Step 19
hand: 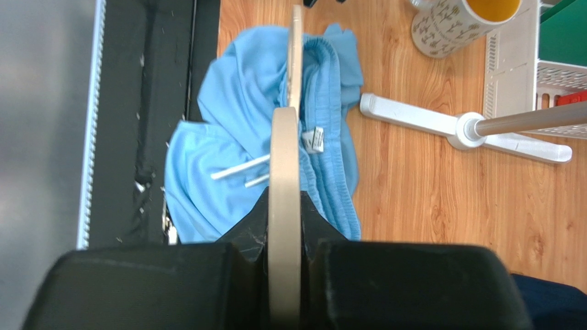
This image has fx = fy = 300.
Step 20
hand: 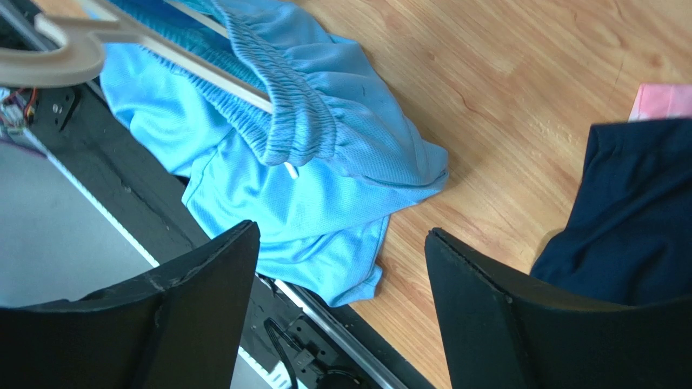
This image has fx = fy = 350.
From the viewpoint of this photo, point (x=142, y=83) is 38.3 centimetres away.
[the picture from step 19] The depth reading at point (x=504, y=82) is 45.3 centimetres.
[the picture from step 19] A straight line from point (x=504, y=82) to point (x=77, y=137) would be 63.0 centimetres long.
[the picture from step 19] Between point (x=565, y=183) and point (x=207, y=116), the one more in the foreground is point (x=207, y=116).
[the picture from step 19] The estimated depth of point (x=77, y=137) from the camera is 39.9 centimetres.
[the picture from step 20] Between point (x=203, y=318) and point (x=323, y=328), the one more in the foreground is point (x=203, y=318).
